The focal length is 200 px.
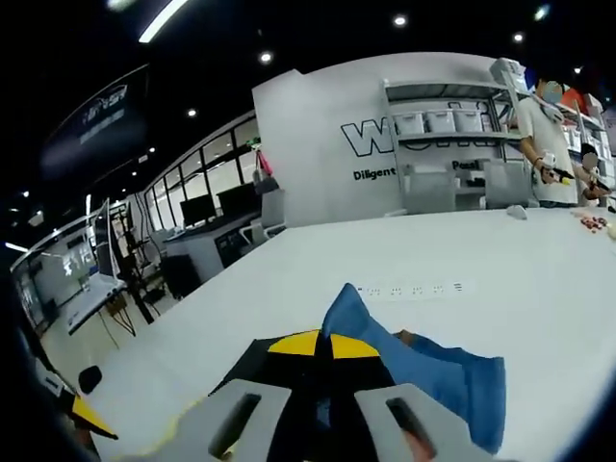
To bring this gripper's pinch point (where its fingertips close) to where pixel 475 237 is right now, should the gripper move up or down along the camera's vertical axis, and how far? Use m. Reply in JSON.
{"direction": "up", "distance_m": 0.068}

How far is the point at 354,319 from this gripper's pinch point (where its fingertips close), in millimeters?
18

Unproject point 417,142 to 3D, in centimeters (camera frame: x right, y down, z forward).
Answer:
(117.2, -118.6, 204.0)

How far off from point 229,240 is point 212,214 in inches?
39.21

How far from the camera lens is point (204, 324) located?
1.214 feet

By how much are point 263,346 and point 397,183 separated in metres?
2.44

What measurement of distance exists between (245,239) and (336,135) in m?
1.69

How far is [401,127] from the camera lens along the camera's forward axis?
5.291 feet

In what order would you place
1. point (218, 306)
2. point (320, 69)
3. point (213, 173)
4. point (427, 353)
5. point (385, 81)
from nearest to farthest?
point (427, 353) → point (218, 306) → point (385, 81) → point (320, 69) → point (213, 173)

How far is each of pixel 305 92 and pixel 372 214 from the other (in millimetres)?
1893

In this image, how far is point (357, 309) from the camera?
14.4 cm

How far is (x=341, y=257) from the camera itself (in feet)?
1.91

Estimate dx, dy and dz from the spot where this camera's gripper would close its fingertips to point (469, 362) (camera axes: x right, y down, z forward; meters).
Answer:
(0.172, 0.093, 0.038)

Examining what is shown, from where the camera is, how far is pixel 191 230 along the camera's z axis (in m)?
2.38

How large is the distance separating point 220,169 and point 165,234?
172.6 cm

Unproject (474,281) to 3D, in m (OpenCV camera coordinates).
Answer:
(0.305, 0.079, 0.313)

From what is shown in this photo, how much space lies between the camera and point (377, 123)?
7.000ft

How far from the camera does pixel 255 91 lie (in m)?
2.30

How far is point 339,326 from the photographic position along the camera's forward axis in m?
0.12

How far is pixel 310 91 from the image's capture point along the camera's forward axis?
7.150ft

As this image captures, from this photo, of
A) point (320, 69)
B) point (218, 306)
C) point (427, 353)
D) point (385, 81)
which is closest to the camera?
point (427, 353)

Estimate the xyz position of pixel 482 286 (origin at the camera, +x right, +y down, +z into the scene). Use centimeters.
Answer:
(31.0, 8.6, 28.9)

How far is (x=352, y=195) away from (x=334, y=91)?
4.728 ft

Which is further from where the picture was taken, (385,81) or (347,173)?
(347,173)

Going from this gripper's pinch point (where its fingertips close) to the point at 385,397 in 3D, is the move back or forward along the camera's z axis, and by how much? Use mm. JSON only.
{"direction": "back", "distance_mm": 77}

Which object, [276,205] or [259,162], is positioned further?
[259,162]

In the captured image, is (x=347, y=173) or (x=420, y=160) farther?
(x=347, y=173)
